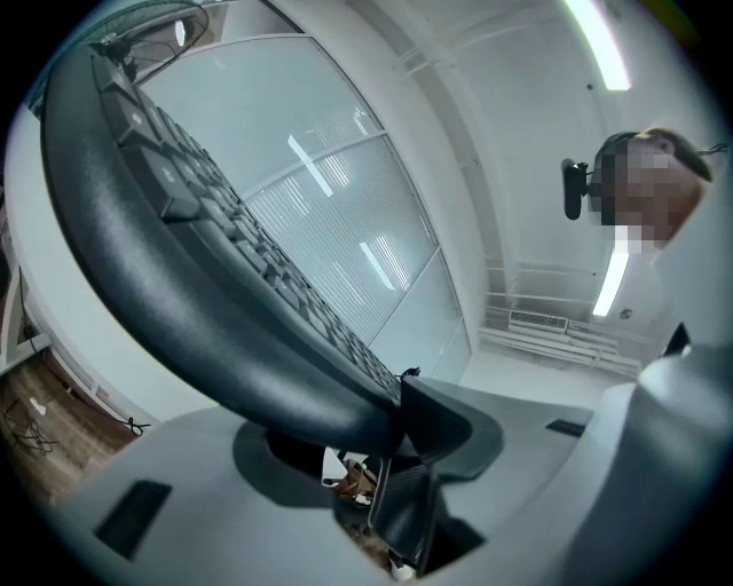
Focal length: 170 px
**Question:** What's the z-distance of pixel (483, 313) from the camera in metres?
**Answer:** 2.9 meters.

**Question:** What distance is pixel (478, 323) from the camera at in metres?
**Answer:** 2.7 meters.

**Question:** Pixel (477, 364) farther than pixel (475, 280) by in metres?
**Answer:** 0.4 meters.

